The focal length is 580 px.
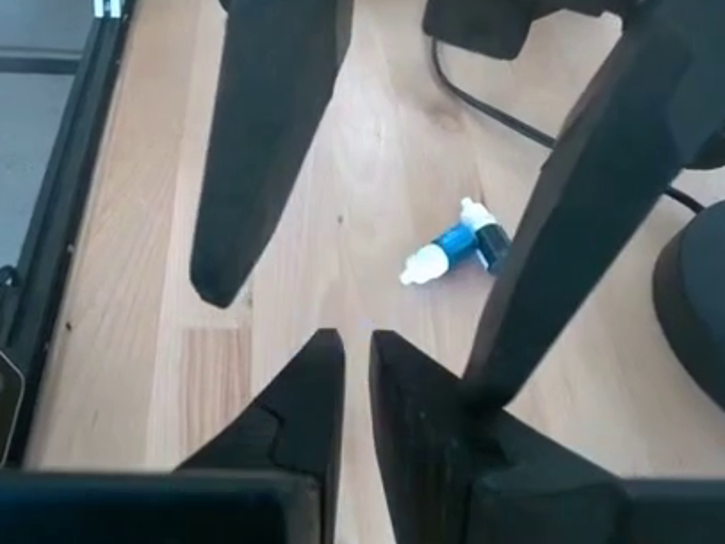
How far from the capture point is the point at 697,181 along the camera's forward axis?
40.2 cm

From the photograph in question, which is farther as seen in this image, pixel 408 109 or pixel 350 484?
pixel 408 109

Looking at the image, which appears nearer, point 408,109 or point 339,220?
point 339,220

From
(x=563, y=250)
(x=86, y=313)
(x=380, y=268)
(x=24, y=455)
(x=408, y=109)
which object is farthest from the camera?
(x=408, y=109)

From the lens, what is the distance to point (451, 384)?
0.274 feet

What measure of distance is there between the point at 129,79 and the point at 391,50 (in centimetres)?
19.2

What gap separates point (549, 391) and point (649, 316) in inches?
3.17

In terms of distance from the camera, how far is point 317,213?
1.106ft

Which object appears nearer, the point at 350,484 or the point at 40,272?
the point at 350,484

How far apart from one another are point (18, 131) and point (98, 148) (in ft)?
4.42

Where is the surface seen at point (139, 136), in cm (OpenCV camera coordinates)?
(-14.0, -8.5, 35.3)

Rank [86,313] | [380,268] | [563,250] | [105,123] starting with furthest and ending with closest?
[105,123], [380,268], [86,313], [563,250]

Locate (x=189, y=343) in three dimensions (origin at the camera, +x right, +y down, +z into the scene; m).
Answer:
(-0.085, 0.035, 0.278)

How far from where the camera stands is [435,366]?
90 mm

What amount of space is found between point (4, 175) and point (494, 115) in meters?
1.36

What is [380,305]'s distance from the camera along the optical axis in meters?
0.31

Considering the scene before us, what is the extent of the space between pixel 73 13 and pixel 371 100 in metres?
1.78

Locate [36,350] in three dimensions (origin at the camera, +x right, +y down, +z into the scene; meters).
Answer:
(-0.153, 0.037, 0.258)

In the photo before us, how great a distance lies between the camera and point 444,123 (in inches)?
15.70

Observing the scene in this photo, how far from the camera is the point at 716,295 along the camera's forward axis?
313 millimetres

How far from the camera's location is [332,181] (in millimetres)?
354

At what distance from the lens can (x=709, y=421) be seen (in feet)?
0.98
